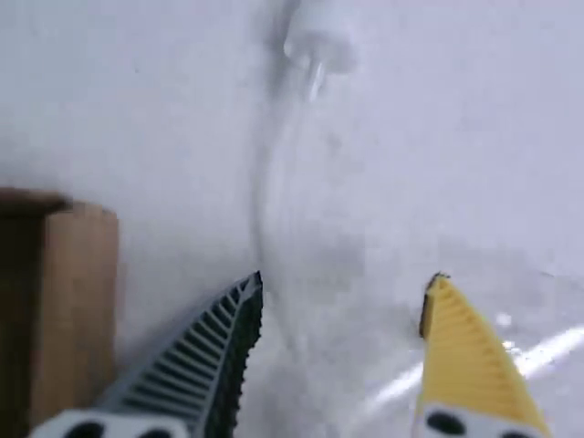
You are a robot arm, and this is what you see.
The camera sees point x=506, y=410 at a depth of 0.078m.
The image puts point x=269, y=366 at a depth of 0.145m.
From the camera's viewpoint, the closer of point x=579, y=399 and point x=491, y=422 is point x=491, y=422.
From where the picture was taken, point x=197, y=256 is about 0.141m away.
